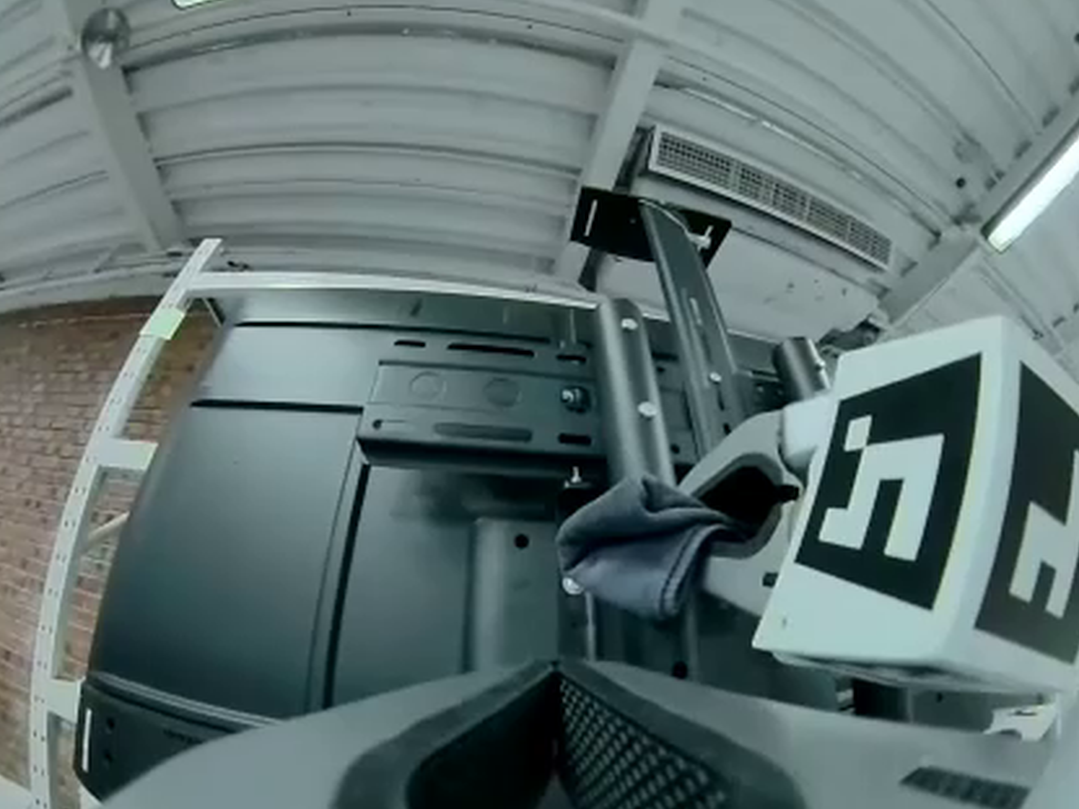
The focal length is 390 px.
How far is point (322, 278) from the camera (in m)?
0.70
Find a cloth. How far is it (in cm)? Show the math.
Location: (634, 548)
Opposite edges: (599, 601), (673, 488)
Size in pixels = √((673 - 599)² + (601 - 488)²) = 135 px
True size ≈ 6.9 cm
Depth = focal length · true size / size in pixels = 390 · 6.9 / 135 = 19.9 cm
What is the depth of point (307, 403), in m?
0.40
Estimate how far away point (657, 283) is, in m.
1.56
